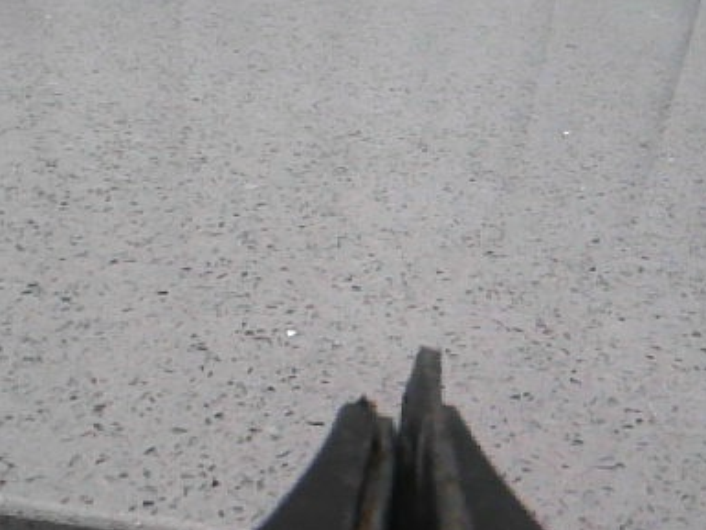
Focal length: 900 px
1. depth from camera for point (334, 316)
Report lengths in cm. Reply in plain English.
From where the picture was taken, point (334, 316) is about 25.0 centimeters away.
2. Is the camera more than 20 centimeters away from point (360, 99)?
Yes
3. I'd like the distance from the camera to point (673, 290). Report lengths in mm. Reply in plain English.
The camera is separated from point (673, 290) by 278 millimeters.
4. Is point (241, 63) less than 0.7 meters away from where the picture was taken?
Yes
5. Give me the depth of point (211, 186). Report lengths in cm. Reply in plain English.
Point (211, 186) appears at a camera distance of 31.2 centimeters.
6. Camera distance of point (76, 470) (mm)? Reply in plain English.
The camera is separated from point (76, 470) by 194 millimeters.
